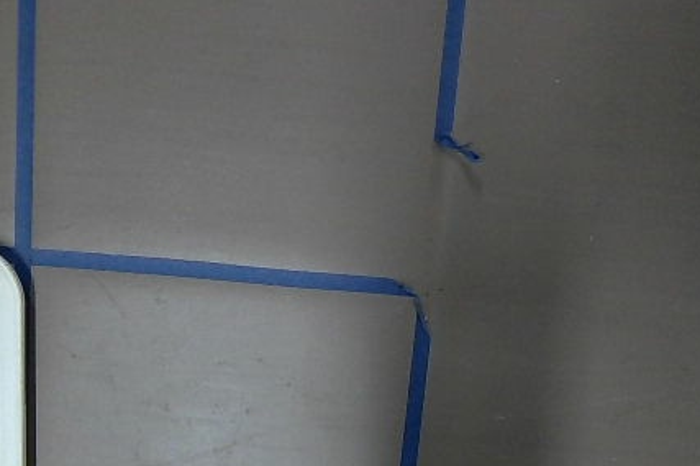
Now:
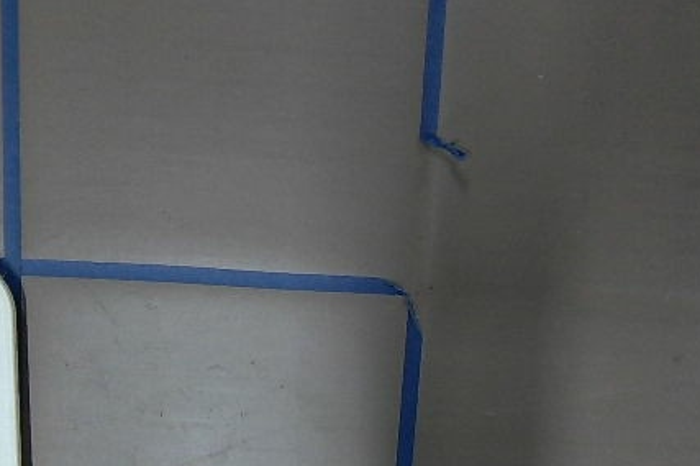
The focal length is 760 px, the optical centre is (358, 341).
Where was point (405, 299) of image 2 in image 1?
[414, 300]
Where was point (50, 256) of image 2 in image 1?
[60, 247]
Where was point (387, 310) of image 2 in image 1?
[396, 311]
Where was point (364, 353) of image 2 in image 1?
[372, 353]
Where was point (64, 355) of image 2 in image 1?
[72, 346]
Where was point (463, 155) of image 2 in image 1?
[477, 157]
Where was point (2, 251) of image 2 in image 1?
[12, 240]
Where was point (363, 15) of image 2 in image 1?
[381, 14]
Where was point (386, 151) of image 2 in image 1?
[400, 152]
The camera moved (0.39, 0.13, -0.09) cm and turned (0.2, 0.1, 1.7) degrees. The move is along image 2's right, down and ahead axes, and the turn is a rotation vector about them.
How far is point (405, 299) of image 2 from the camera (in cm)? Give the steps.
Match in image 1: (414, 300)
Lens distortion: small
Corrected for the turn = (414, 300) rotated by (-0.2, -0.1, -1.7) degrees = (411, 301)
Shift in x = 411 − 405 = 6 px, too small to triangulate
Estimated depth ≈ 45.1 cm
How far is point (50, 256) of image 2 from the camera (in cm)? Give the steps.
Match in image 1: (60, 247)
Lens distortion: small
Corrected for the turn = (60, 247) rotated by (-0.2, -0.1, -1.7) degrees = (56, 259)
Shift in x = 56 − 50 = 6 px, too small to triangulate
Estimated depth ≈ 44.7 cm
